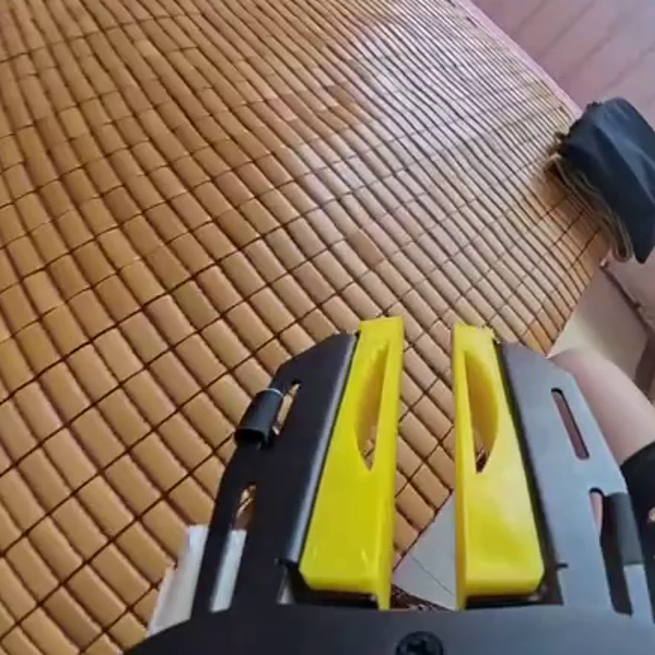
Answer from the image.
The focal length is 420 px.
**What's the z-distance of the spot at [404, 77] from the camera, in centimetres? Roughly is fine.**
67

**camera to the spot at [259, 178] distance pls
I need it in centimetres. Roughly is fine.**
48

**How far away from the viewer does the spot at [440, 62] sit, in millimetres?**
749

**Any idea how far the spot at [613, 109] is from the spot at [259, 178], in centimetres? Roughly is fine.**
81

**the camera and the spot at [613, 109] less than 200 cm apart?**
Yes.

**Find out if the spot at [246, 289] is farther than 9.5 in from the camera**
Yes.

